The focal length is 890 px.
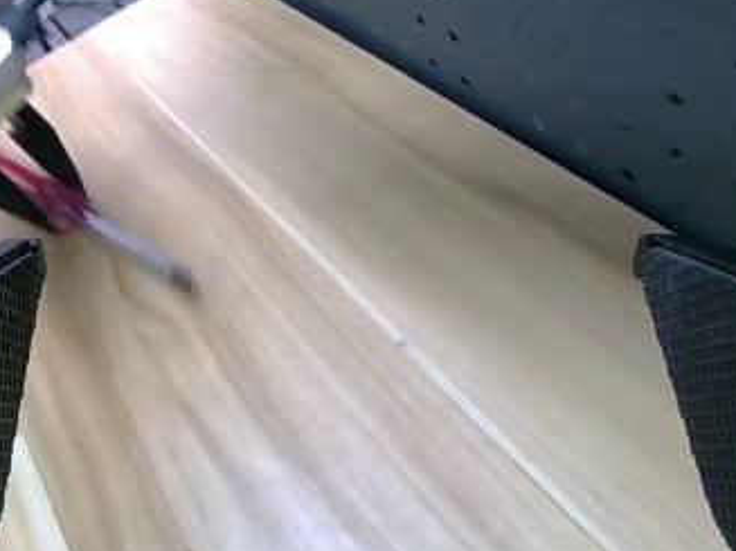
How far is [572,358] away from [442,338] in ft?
0.148

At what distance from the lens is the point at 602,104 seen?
32.1 cm

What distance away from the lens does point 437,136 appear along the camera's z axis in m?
0.397

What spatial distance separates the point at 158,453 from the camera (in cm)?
32.4

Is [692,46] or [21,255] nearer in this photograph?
[21,255]

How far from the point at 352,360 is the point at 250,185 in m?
0.120

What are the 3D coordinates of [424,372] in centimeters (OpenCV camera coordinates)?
(1.9, 3.3, 31.8)

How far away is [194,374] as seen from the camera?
34.4cm

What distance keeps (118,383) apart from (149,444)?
0.036 metres

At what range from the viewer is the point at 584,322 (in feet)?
1.032

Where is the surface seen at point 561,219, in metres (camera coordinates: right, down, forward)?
(0.072, -0.022, 0.346)

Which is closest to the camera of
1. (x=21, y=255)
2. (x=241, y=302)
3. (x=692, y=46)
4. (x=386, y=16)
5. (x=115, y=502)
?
(x=21, y=255)

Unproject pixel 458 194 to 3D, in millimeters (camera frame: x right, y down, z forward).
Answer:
(36, -34, 370)

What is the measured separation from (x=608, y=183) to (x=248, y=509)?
180 millimetres

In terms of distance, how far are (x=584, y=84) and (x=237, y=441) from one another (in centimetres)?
17.7

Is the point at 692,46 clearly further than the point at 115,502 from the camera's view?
No

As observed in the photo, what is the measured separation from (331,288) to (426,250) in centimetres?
4.0

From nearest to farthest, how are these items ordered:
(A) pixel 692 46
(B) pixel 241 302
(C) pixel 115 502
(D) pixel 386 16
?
(A) pixel 692 46 < (C) pixel 115 502 < (B) pixel 241 302 < (D) pixel 386 16

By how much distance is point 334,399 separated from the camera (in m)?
0.320

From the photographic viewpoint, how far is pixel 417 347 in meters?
0.326

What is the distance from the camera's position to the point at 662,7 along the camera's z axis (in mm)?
263

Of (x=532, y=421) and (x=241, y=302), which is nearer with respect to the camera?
(x=532, y=421)

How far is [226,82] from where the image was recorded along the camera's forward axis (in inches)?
18.71
